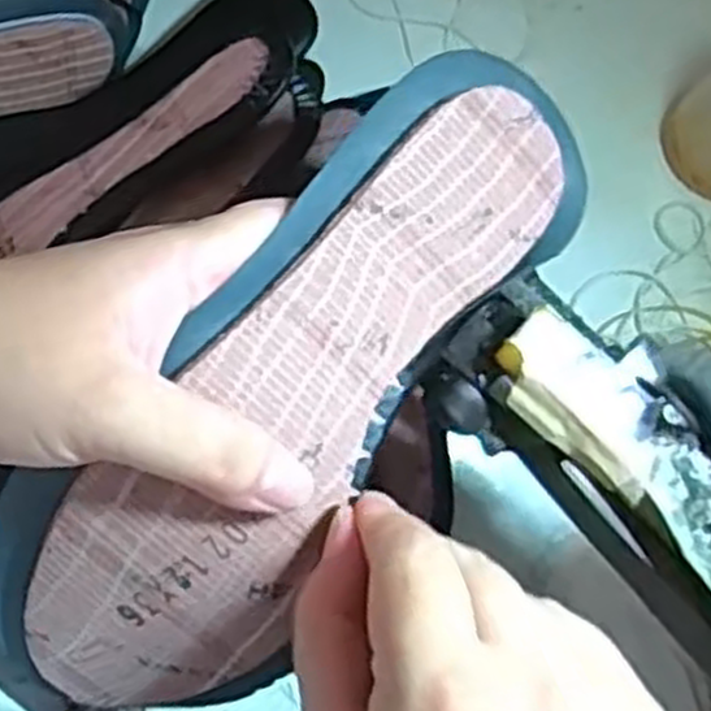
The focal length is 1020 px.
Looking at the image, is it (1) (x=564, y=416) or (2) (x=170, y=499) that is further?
(1) (x=564, y=416)

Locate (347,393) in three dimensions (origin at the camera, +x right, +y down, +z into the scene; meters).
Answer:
(-0.003, 0.010, 0.288)

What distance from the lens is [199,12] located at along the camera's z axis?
49.2 cm

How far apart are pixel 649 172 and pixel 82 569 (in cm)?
35.9

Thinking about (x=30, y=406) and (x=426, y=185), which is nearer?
(x=30, y=406)

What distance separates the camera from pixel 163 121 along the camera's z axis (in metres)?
0.402

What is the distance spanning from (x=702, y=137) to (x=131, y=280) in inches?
13.19

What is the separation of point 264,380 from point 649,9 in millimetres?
365

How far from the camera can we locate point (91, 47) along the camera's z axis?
45.7cm

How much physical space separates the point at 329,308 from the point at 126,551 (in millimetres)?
88

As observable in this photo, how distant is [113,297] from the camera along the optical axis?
255 millimetres

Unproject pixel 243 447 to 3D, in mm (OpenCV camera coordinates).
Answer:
(-29, 23, 260)

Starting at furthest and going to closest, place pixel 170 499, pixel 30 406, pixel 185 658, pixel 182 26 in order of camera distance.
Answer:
pixel 182 26 > pixel 185 658 > pixel 170 499 > pixel 30 406

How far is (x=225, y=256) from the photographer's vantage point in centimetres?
27.1

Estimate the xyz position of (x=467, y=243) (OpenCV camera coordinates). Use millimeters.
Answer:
(32, -33, 305)

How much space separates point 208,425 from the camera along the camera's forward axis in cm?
25.4

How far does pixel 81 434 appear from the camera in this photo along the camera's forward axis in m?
0.243

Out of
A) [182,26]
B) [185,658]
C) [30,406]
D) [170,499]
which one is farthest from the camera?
[182,26]

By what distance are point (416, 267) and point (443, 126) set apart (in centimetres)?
4.2

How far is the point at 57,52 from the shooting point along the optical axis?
1.480ft

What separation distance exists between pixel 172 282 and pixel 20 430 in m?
0.054

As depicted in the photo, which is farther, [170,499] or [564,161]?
[564,161]

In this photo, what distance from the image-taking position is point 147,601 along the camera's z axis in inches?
11.45
